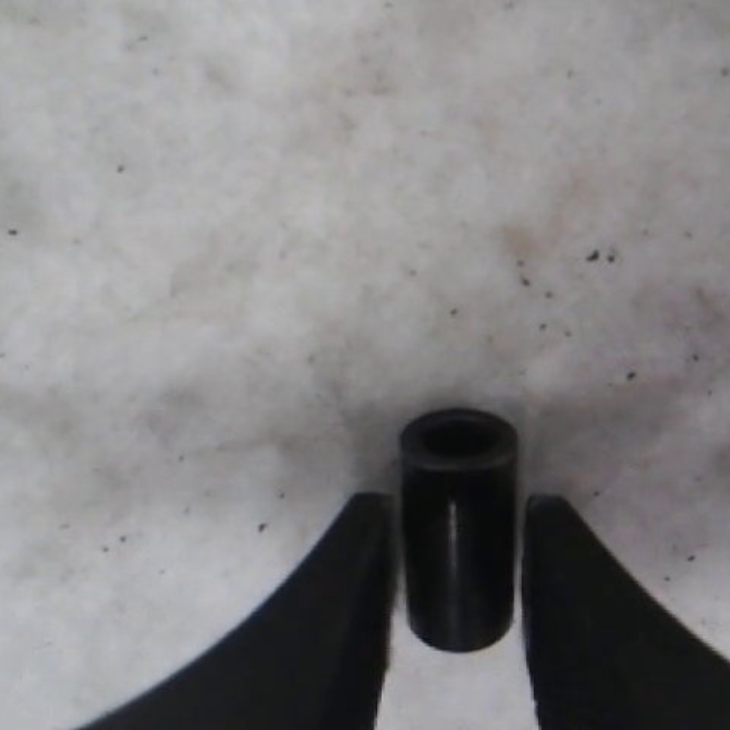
* **the short black cylindrical sleeve grip opening:** 17 mm
* **the short black cylindrical sleeve measured length:** 36 mm
* **Euclidean the short black cylindrical sleeve located at x=460, y=523–the white padded bench cover located at x=186, y=227:** 57 mm
